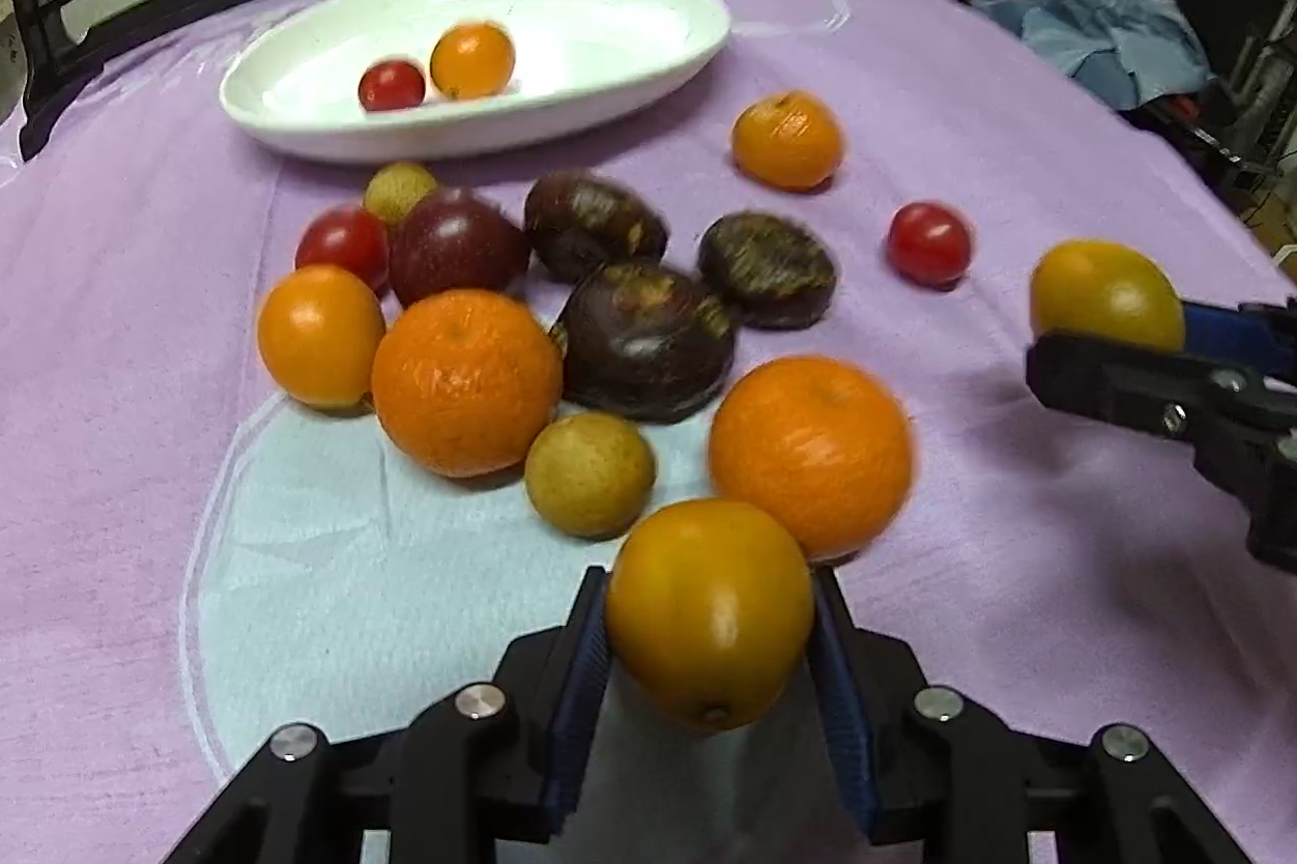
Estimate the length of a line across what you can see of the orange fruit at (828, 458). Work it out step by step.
Physical size ≈ 4.2 cm
Endpoints: (732, 389), (899, 509)
Size in pixels = √((899 − 732)² + (509 − 389)²) = 206 px
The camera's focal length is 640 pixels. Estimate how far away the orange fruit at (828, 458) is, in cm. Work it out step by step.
Distance = focal length × physical size ÷ size in pixels = 640 × 4.2 ÷ 206 = 13.0 cm
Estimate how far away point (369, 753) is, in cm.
6.8
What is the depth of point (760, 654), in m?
0.09
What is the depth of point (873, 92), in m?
0.28
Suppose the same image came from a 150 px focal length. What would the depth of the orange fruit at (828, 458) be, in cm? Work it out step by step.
Distance = focal length × physical size ÷ size in pixels = 150 × 4.2 ÷ 206 = 3.1 cm
